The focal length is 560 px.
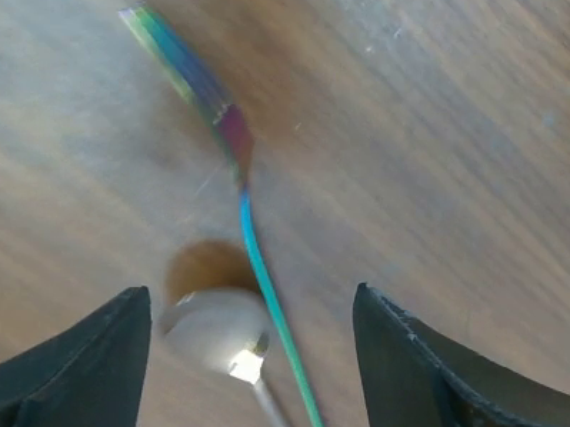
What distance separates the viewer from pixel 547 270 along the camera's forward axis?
0.738ft

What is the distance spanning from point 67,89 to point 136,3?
0.035 meters

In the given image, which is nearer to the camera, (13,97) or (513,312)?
(13,97)

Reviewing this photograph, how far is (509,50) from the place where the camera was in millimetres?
183

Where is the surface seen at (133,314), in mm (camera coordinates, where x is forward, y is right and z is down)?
(123, -34, 23)

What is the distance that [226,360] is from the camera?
230mm

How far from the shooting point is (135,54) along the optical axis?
172 millimetres

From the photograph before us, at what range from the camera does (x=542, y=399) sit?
2.92 inches

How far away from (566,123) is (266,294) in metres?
0.122

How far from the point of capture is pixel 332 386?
24.2 centimetres

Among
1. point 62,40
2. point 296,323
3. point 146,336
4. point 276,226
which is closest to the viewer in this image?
point 146,336

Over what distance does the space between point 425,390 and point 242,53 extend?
123mm

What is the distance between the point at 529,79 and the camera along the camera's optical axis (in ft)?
0.618

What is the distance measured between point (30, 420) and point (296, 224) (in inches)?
5.64

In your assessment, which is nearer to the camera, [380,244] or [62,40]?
[62,40]

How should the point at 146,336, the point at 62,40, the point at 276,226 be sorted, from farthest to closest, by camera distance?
the point at 276,226 → the point at 62,40 → the point at 146,336

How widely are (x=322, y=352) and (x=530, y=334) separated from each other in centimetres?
8.8

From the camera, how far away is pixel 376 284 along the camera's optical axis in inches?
8.67

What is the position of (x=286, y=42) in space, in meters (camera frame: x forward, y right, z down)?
(0.175, 0.000, -0.053)

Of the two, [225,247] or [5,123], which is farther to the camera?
[225,247]

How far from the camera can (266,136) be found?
0.189 m

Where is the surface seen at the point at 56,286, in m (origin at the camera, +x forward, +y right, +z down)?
(0.207, -0.086, 0.028)

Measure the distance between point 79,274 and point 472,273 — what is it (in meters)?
0.151
